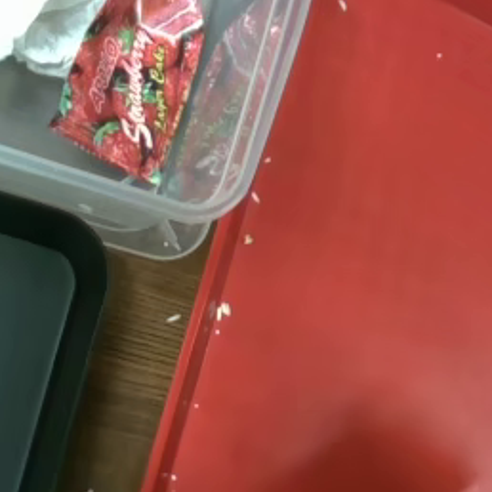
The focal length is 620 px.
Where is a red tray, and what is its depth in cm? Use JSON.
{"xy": [452, 271], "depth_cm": 33.6}
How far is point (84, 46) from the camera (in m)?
0.256
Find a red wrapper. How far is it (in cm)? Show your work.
Location: (140, 52)
Opposite edges: (85, 42), (192, 78)
Size in pixels = √((192 - 85)² + (78 - 42)²) = 113 px
Actual size ≈ 5.0 cm
Depth = focal length × actual size / size in pixels = 620 × 5.0 / 113 = 27.4 cm
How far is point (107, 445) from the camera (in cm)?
28.0
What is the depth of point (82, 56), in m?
0.256
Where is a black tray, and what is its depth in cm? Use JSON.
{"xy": [4, 275], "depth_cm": 26.7}
